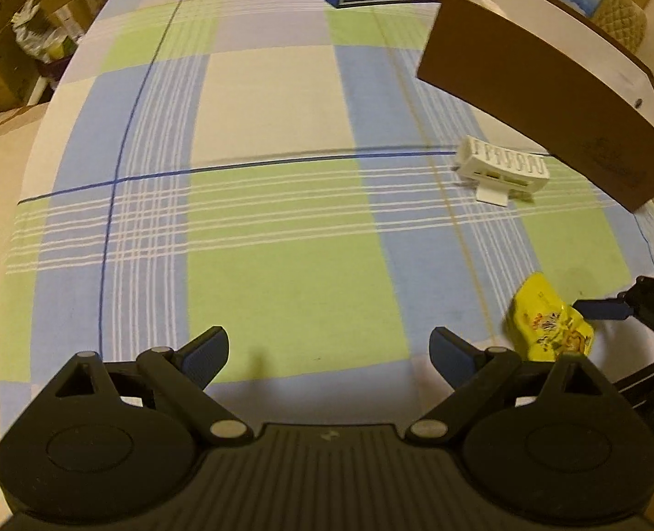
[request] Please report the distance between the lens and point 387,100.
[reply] 27.1 cm
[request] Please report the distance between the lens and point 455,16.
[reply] 21.0 cm
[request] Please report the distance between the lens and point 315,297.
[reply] 20.4 cm
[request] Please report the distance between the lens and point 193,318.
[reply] 19.1 cm
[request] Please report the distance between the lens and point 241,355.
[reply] 18.7 cm
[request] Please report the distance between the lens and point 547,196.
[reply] 25.5 cm
